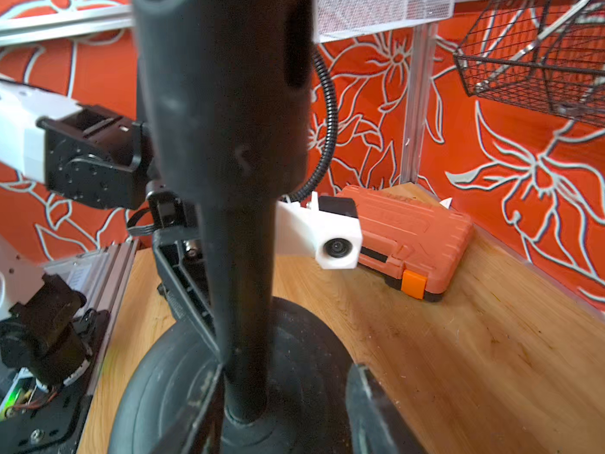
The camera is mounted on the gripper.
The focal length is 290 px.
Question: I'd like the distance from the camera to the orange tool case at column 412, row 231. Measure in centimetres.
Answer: roughly 53.2 centimetres

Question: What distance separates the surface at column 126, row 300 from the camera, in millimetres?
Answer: roughly 539 millimetres

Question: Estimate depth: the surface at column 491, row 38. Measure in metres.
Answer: roughly 0.518 metres

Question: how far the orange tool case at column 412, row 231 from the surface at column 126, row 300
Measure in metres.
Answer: roughly 0.545 metres

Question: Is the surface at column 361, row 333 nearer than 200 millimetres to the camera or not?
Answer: no

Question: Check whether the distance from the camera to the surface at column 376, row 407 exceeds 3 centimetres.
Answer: yes

